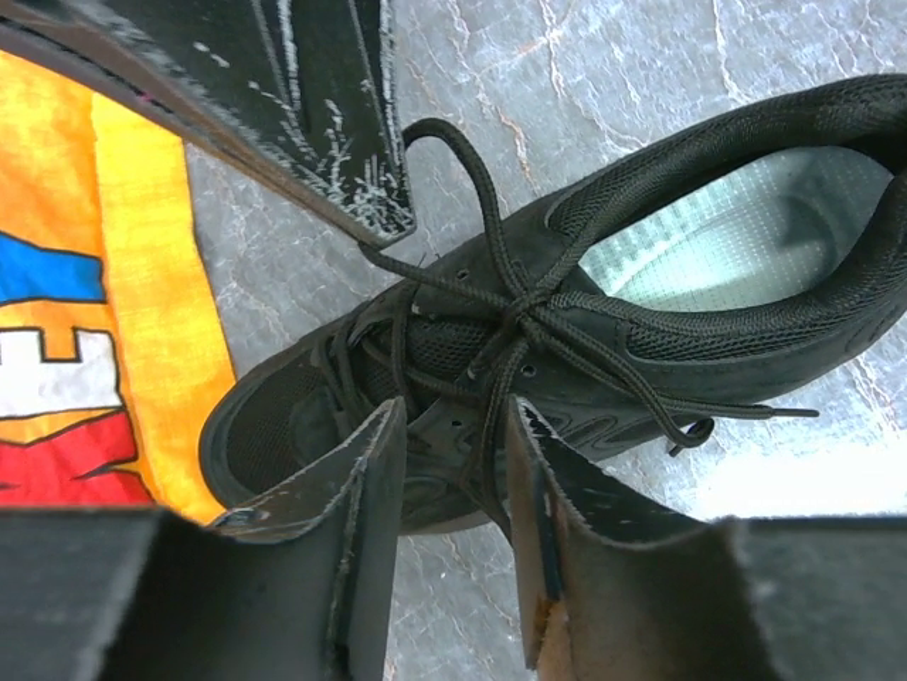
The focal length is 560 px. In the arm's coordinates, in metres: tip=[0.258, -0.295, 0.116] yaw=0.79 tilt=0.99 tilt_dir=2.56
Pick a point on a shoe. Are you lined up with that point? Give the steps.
Shoe: pixel (682, 287)
Spot straight below the gripper: (467, 410)
Offset right in the image ≈ 0.063 m
Offset up in the image ≈ 0.040 m
Image right, in the arm's axes = (cos(yaw), sin(yaw)) = (cos(0.79), sin(0.79)) = (0.704, 0.710)
Image up, in the arm's axes = (-sin(yaw), cos(yaw)) = (-0.710, 0.704)
Move = offset right × image right + offset up × image up = 0.063 × (0.704, 0.710) + 0.040 × (-0.710, 0.704) = (0.016, 0.073) m
Goal = tip + move = (0.258, -0.295) + (0.016, 0.073) = (0.274, -0.222) m
Length of the move = √(0.016² + 0.073²) = 0.075 m
Lined up (within 0.02 m)? 0.075 ≥ 0.02, so no
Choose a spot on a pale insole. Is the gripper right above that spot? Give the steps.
Pale insole: pixel (767, 230)
Spot straight below the gripper: (467, 410)
Offset right in the image ≈ 0.089 m
Offset up in the image ≈ 0.057 m
Image right, in the arm's axes = (cos(yaw), sin(yaw)) = (cos(0.79), sin(0.79)) = (0.704, 0.710)
Image up, in the arm's axes = (-sin(yaw), cos(yaw)) = (-0.710, 0.704)
Move = offset right × image right + offset up × image up = 0.089 × (0.704, 0.710) + 0.057 × (-0.710, 0.704) = (0.022, 0.103) m
Goal = tip + move = (0.258, -0.295) + (0.022, 0.103) = (0.280, -0.192) m
Length of the move = √(0.022² + 0.103²) = 0.105 m
Lined up (within 0.02 m)? 0.105 ≥ 0.02, so no
